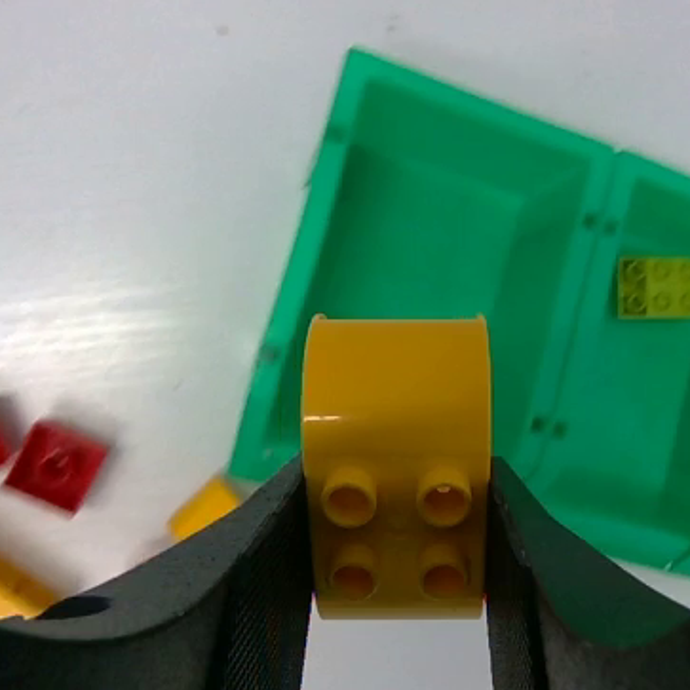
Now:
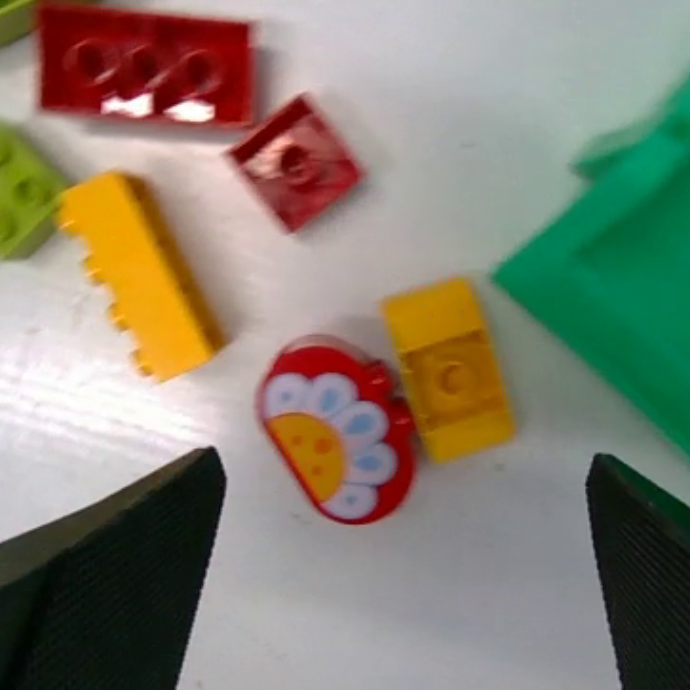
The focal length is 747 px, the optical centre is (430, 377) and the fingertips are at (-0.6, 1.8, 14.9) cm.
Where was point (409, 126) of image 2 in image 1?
[127, 395]
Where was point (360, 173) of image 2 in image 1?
[106, 447]
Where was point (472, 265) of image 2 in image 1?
[215, 467]
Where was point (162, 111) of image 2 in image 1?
out of view
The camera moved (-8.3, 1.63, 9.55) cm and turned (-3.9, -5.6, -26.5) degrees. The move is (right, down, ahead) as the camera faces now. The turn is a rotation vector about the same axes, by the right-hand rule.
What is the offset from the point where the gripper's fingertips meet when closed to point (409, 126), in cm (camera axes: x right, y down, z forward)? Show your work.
Same point in image 1: (127, 395)
Lens distortion: small
Corrected for the turn = (127, 395) rotated by (3.9, 5.6, 26.5) degrees = (239, 229)
Disparity in x = 239 − 409 = -170 px
Pixels from centre = 239 − 430 = -191 px
Depth = (focal length × move right − pixels from centre × move ahead) / disparity = (747 × (-8.3) − (-191) × 9.55) / (-170) = (-6200.1 − (-1824.05)) / (-170) = -4376.05 / (-170) = 25.7 cm
Right of the camera = (x − centre x) × depth / focal length = (409 − 430) × 25.7 / 747 = -0.7 cm
Down from the camera = (y − centre y) × depth / focal length = (126 − 377) × 25.7 / 747 = -8.6 cm
Offset = (right, down, depth) − fingertips = (-0.7, -8.6, 25.7) − (-0.6, 1.8, 14.9) = (-0.1, -10.4, 10.8) cm
Between the fingers? no
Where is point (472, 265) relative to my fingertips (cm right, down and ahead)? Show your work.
Same point in image 1: (215, 467)
Lens distortion: small
Corrected for the turn = (215, 467) rotated by (3.9, 5.6, 26.5) degrees = (284, 330)
Disparity in x = 284 − 472 = -188 px
Pixels from centre = 284 − 430 = -146 px
Depth = (focal length × move right − pixels from centre × move ahead) / disparity = (747 × (-8.3) − (-146) × 9.55) / (-188) = (-6200.1 − (-1394.3)) / (-188) = -4805.8 / (-188) = 25.6 cm
Right of the camera = (x − centre x) × depth / focal length = (472 − 430) × 25.6 / 747 = 1.4 cm
Down from the camera = (y − centre y) × depth / focal length = (265 − 377) × 25.6 / 747 = -3.8 cm
Offset = (right, down, depth) − fingertips = (1.4, -3.8, 25.6) − (-0.6, 1.8, 14.9) = (2.0, -5.6, 10.7) cm
Between the fingers? no
